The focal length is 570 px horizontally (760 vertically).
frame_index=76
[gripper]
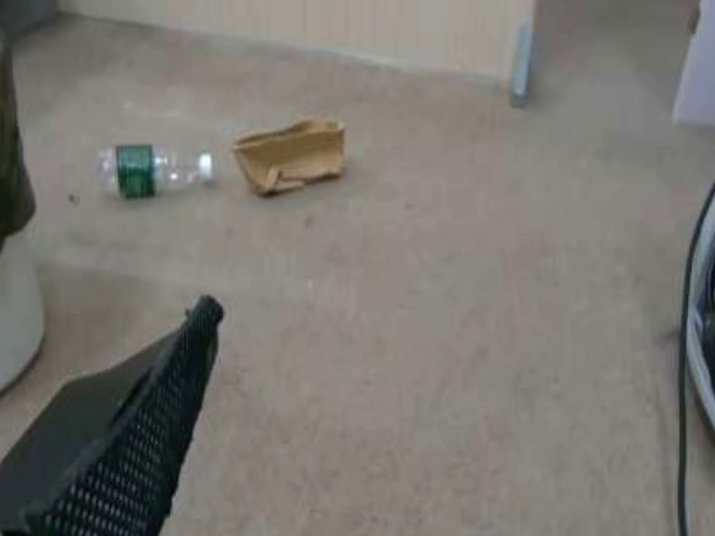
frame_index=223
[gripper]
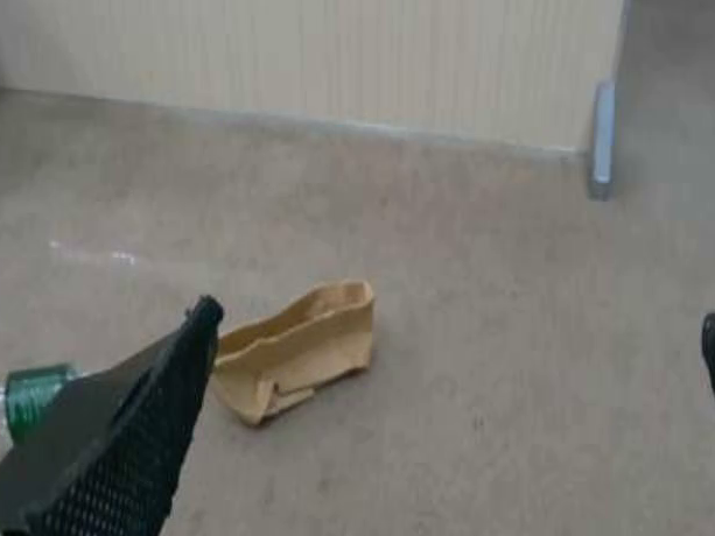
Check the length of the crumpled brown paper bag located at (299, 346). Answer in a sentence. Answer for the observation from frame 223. I'd guess 0.185 meters.
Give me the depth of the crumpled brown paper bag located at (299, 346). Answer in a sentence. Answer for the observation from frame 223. The crumpled brown paper bag located at (299, 346) sits about 0.620 meters away.
